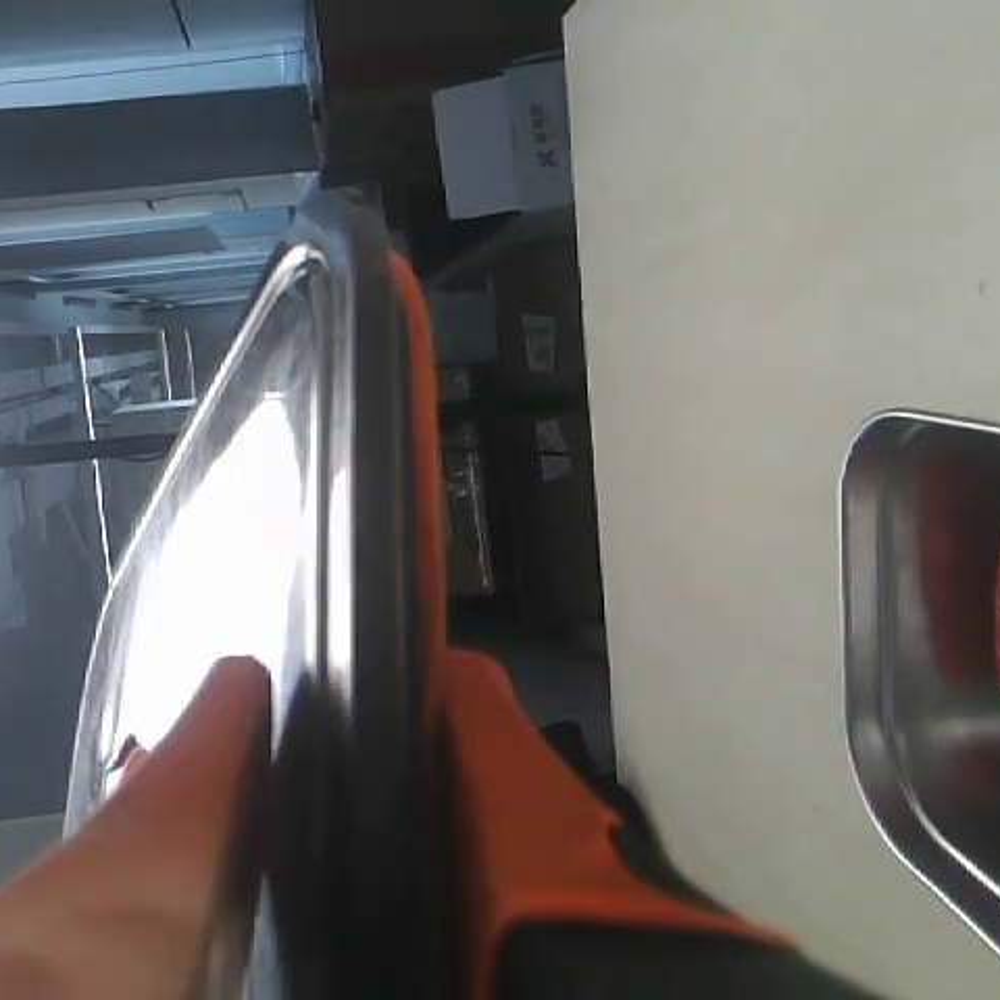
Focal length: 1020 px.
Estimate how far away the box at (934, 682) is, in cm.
31.4
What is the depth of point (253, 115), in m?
2.563
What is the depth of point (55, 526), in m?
3.853
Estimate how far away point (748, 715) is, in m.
0.600
